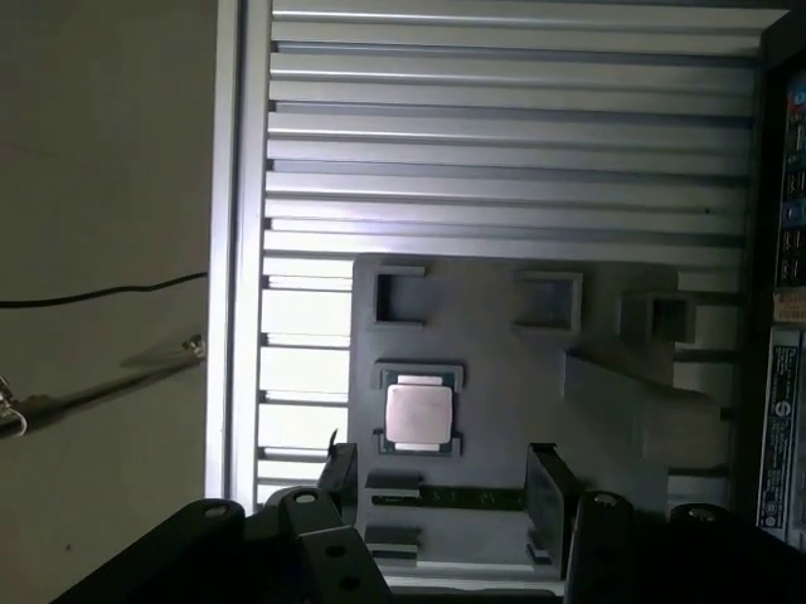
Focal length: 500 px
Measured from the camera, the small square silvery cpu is 13in away.
